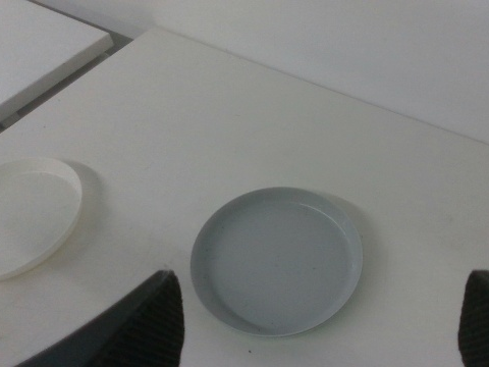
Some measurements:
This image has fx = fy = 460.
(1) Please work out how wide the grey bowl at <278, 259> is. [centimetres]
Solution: 18.8 cm
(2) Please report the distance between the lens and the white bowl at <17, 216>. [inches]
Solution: 22.9 in
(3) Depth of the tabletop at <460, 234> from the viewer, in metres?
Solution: 0.531 m
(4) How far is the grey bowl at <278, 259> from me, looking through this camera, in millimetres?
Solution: 515 mm
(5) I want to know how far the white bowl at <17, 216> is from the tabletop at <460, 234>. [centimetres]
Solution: 54.1 cm
